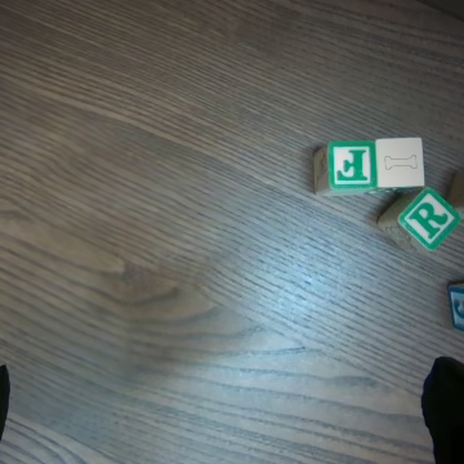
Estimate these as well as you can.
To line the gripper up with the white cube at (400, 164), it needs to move 4.9 inches right.
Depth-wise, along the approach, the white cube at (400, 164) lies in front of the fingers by 7.1 inches.
